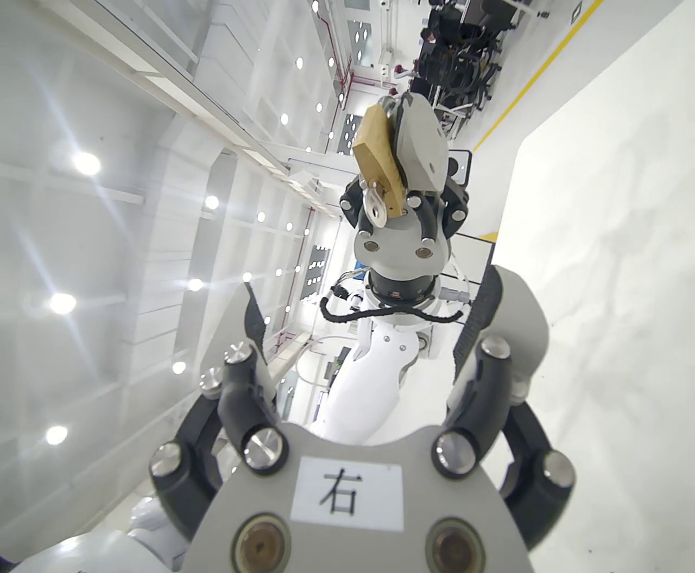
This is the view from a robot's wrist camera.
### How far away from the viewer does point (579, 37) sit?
Approx. 1.71m.

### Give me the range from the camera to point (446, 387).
Approx. 2.37m.

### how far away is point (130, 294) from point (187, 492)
Approx. 4.94m.

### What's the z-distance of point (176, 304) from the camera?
Approx. 4.54m.

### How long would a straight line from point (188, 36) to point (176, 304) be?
Approx. 4.22m.

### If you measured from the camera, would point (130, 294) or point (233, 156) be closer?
Point (130, 294).

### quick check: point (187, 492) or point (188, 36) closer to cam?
Point (187, 492).

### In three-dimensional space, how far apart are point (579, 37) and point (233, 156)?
Approx. 4.96m.

